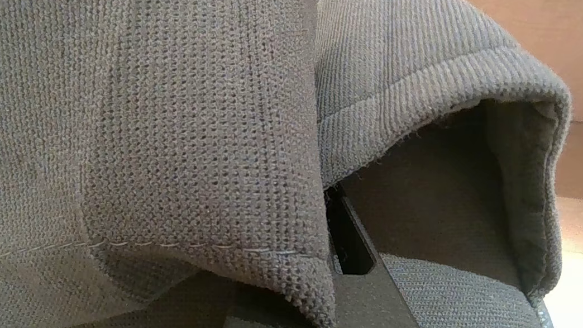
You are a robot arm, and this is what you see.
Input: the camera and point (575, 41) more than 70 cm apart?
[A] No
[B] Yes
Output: B
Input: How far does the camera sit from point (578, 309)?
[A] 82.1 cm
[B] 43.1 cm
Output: A
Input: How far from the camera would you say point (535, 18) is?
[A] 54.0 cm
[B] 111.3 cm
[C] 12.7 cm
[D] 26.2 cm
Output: B
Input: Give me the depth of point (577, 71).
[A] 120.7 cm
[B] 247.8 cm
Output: A
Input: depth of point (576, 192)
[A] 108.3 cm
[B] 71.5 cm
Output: A
